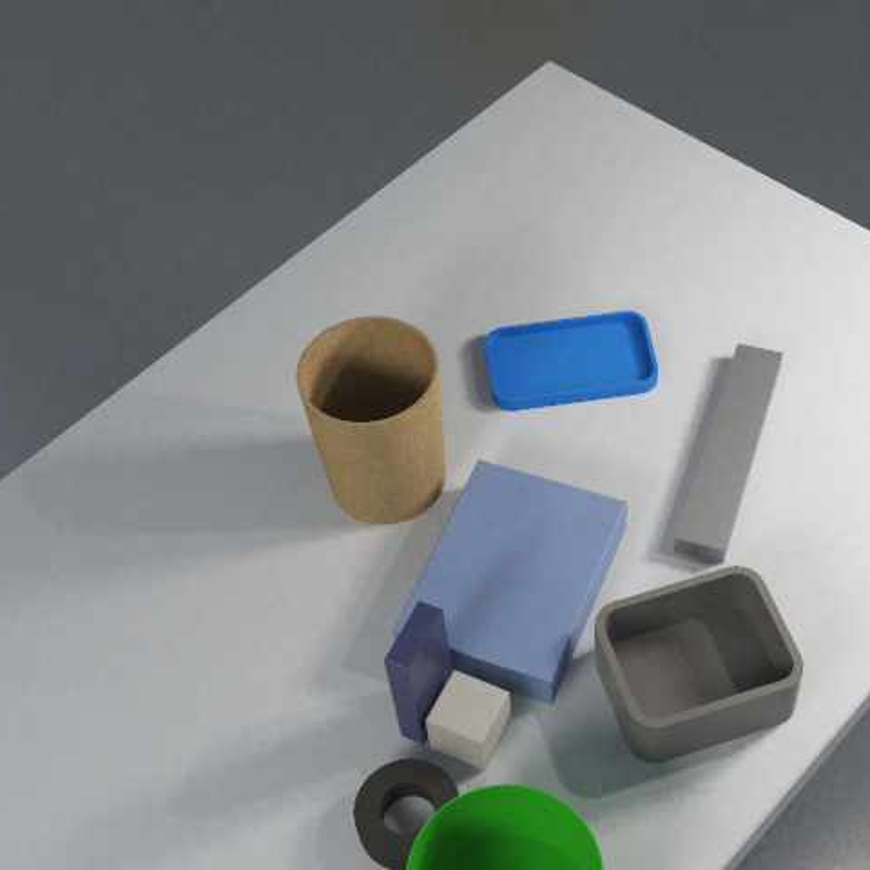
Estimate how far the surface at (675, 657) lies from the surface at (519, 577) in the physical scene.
~4.3 in.
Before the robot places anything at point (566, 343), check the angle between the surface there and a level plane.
~0°.
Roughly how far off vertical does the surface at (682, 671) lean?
~90°.
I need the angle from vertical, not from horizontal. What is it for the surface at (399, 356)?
~2°.
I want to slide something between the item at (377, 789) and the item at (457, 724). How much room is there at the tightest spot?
~0.6 in.
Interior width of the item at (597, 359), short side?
~2.5 in.
